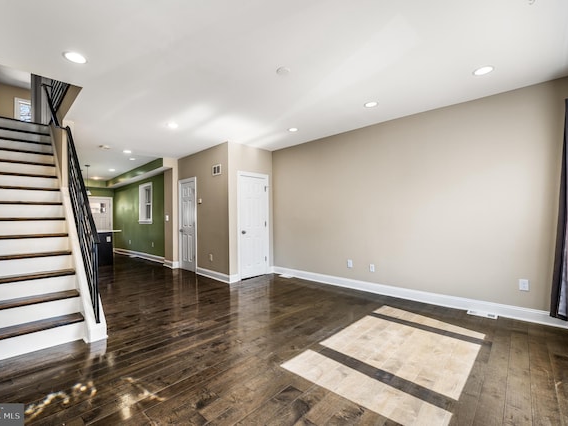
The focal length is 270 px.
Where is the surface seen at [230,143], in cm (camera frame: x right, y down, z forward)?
(-101, -130, 506)

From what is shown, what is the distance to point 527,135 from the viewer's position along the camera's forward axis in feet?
10.4

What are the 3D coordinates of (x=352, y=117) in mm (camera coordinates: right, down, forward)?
(983, -1386, 3992)

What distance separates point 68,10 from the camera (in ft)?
5.89

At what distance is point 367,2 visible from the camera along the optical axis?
6.04ft

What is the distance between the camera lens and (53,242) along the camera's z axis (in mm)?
3127

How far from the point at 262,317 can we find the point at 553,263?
3.22m

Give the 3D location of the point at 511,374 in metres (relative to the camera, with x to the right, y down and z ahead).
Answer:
(1.75, 1.24, 2.16)

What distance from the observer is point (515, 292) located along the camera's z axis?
10.7 ft

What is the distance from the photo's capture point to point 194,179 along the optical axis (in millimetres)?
5918

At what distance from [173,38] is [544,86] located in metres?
3.81

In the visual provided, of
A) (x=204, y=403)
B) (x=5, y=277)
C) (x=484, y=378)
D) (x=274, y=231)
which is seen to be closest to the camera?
(x=204, y=403)

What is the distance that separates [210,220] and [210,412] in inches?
160

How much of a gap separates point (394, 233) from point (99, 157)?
6.55 m

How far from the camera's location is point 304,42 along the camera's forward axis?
2235 mm

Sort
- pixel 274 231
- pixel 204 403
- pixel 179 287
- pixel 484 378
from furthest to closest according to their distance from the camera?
pixel 274 231
pixel 179 287
pixel 484 378
pixel 204 403

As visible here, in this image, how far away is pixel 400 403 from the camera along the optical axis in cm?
181

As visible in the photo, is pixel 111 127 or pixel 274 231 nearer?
pixel 111 127

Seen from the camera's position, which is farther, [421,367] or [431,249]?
[431,249]

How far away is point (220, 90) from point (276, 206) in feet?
10.4

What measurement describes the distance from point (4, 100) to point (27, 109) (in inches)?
17.2

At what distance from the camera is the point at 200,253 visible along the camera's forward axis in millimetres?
5780
